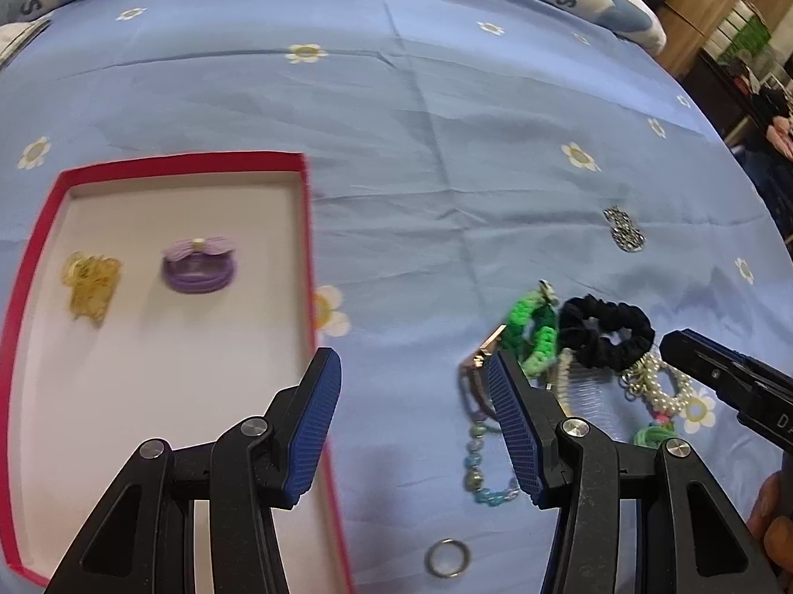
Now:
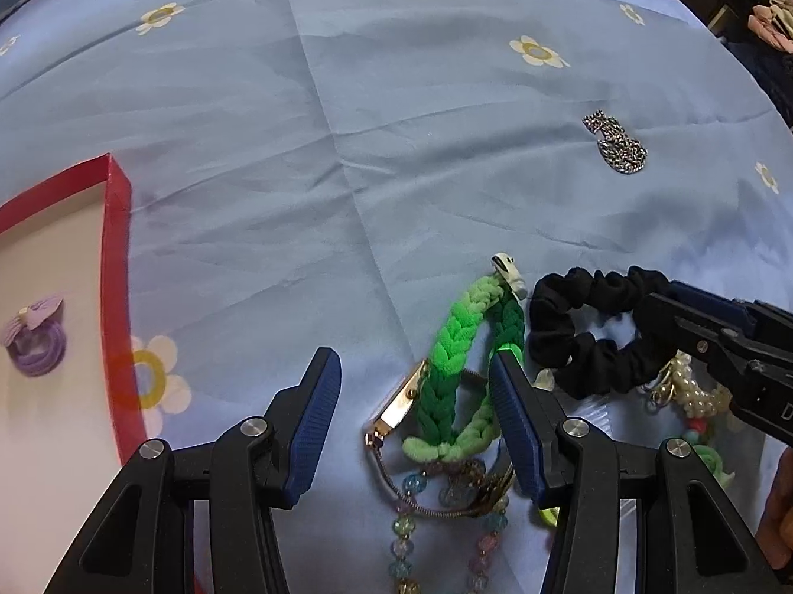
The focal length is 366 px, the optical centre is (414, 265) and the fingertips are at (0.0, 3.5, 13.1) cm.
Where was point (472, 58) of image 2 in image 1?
[536, 154]
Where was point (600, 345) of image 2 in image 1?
[602, 339]
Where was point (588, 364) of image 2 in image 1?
[594, 348]
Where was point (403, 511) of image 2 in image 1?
[478, 420]
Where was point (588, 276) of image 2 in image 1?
[595, 300]
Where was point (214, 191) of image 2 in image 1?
[370, 204]
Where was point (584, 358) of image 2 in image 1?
[592, 346]
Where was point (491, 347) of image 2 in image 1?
[536, 331]
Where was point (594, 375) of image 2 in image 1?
[598, 354]
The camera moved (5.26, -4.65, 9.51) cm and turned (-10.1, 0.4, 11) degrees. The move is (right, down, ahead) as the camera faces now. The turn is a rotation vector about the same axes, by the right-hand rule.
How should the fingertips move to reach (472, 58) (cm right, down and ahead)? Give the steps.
Same point in image 1: (536, 154)
Lens distortion: too large to triangulate
Estimated depth ≈ 22.9 cm
Right of the camera ≈ 4.1 cm
Down from the camera ≈ -14.9 cm
From the fingertips = (right, down, depth) − fingertips = (4.1, -14.9, 22.9) − (0.0, 3.5, 13.1) = (4.1, -18.4, 9.8) cm
Is that point where the fingertips would close? no
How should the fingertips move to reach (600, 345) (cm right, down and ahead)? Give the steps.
Same point in image 1: (602, 339)
Lens distortion: noticeable, but triangulation still works here
Without the rotation = (602, 339) rotated by (10.1, -0.4, -11) degrees = (601, 238)
Shift in y = 238 − 345 = -107 px
Pixels from centre = 238 − 265 = -27 px
Depth = (focal length × move down − pixels from centre × move ahead) / shift = (366 × (-4.65) − (-27) × 9.51) / (-107) = (-1701.9 − (-256.77)) / (-107) = -1445.13 / (-107) = 13.5 cm
Right of the camera ≈ 7.7 cm
Down from the camera ≈ 3.3 cm
From the fingertips = (right, down, depth) − fingertips = (7.7, 3.3, 13.5) − (0.0, 3.5, 13.1) = (7.7, -0.2, 0.4) cm
Is that point where the fingertips would close? no
